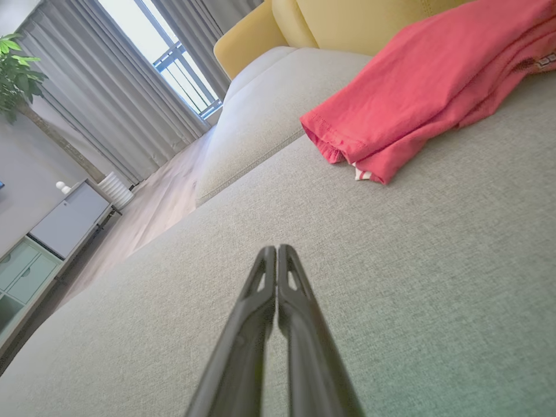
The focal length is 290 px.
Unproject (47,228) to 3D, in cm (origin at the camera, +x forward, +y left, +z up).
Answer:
(215.1, 179.9, -15.3)

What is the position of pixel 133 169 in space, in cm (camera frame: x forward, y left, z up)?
(384.9, 195.1, 51.9)

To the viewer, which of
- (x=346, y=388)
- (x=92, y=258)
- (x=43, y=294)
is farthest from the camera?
(x=92, y=258)

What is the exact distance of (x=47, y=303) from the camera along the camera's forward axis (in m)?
2.110

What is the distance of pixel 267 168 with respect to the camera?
402mm

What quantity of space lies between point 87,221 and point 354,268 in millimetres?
2942

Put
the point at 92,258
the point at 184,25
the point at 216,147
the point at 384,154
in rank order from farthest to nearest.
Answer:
the point at 184,25
the point at 92,258
the point at 216,147
the point at 384,154

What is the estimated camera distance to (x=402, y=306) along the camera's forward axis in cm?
15.1

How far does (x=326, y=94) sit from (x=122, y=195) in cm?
319.2

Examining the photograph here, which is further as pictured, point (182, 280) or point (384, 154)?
point (182, 280)

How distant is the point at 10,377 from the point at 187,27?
141.51 inches

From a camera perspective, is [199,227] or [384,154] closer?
[384,154]

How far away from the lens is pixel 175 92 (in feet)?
11.513

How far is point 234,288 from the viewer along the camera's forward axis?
0.761 feet

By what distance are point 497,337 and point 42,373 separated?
480 mm

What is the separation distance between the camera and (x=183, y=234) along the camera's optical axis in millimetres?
394

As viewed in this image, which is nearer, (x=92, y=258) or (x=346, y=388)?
(x=346, y=388)

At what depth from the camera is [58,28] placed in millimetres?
3072

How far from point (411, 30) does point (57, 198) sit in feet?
11.097

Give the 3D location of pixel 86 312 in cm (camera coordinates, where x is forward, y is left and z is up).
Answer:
(39.6, 28.1, -15.1)

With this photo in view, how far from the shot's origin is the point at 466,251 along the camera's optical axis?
15.4 cm

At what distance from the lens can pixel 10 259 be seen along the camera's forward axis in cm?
180.1

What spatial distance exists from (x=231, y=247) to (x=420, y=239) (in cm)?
17.1
